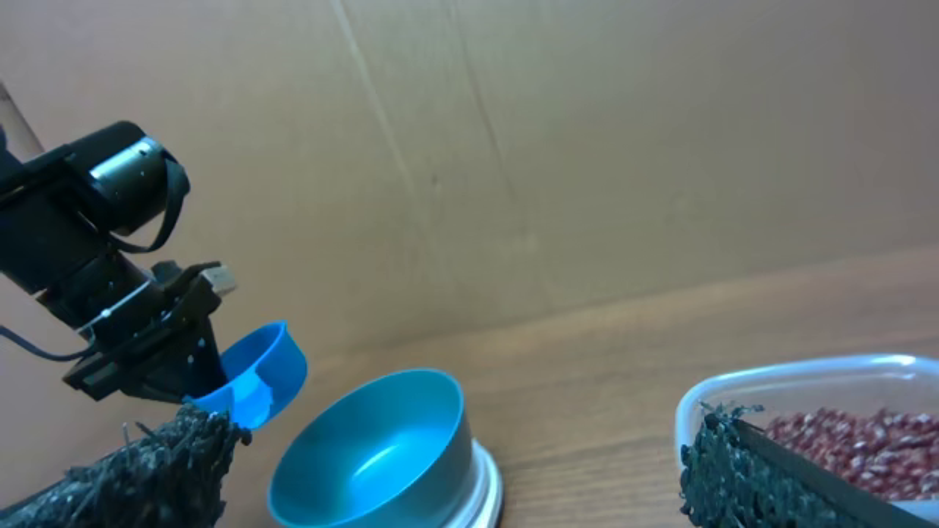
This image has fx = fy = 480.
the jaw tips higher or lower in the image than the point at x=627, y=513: higher
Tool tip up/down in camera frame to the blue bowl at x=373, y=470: down
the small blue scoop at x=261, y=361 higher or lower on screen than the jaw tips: higher
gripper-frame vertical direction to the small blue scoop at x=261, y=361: down
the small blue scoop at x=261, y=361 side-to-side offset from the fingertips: 15.5 centimetres to the left
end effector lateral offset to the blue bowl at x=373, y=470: 8.6 centimetres to the left
